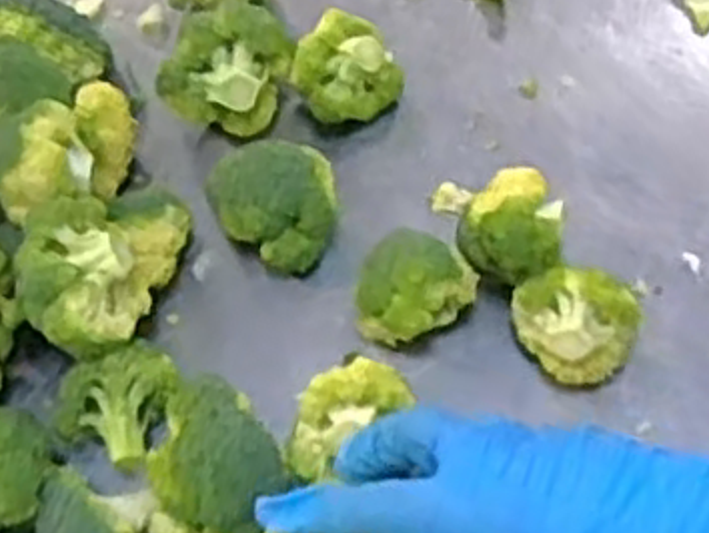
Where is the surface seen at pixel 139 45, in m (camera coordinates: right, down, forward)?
(-0.108, -0.112, 0.653)

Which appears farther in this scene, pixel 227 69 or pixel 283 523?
pixel 227 69

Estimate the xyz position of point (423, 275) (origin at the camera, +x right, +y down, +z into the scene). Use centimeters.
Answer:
(2.8, 0.4, 51.7)

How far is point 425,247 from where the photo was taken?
0.522m

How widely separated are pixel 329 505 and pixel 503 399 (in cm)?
12.0

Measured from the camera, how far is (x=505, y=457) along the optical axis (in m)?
0.430

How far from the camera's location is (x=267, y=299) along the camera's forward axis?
57.4cm

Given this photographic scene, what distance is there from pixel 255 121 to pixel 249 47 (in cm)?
3.5

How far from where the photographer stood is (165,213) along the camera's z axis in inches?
22.33

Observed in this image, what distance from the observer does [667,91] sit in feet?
1.964

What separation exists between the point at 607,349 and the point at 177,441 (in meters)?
0.176

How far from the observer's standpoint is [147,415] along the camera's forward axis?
53.5 cm

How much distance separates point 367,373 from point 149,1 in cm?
26.9

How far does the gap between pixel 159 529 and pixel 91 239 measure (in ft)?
0.401

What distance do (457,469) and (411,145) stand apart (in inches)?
8.53

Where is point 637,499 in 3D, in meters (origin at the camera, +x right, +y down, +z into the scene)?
(0.091, 0.075, 0.398)

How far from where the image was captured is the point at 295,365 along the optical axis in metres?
0.554

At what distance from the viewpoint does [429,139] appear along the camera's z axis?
603mm

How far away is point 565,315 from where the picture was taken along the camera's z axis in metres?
0.507
